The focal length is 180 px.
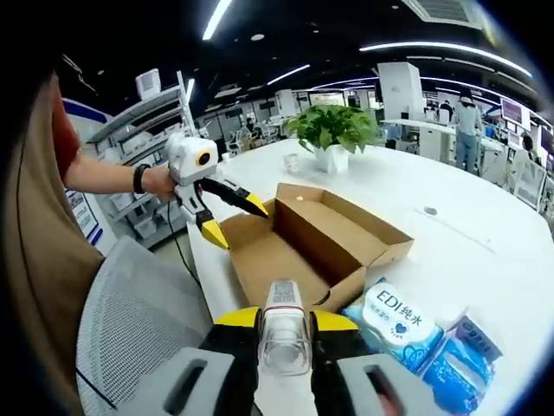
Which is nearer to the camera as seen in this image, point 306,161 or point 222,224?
point 222,224

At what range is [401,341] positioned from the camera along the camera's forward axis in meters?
0.140

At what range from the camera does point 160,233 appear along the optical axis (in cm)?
199.0

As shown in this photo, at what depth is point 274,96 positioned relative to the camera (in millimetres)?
5607

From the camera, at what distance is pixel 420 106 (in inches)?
121.71

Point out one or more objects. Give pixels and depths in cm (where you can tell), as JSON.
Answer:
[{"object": "potted plant", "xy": [332, 130], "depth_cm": 61.0}, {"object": "mesh chair", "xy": [130, 321]}, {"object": "clear-capped bottle", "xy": [282, 325]}]

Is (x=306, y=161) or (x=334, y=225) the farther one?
(x=306, y=161)

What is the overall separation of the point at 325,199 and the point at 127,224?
2689mm

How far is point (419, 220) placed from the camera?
390 mm

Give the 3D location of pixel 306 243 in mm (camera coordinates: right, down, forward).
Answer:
(44, 39, 365)

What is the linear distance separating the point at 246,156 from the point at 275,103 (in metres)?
5.815

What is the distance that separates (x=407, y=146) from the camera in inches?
123.31

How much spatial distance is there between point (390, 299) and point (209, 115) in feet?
22.560

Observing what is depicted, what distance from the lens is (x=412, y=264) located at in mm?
293

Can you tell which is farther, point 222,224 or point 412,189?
point 412,189

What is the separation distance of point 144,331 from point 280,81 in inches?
276.54

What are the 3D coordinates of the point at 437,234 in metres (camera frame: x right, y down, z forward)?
(0.373, 0.026, 0.332)

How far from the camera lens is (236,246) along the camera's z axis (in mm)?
438
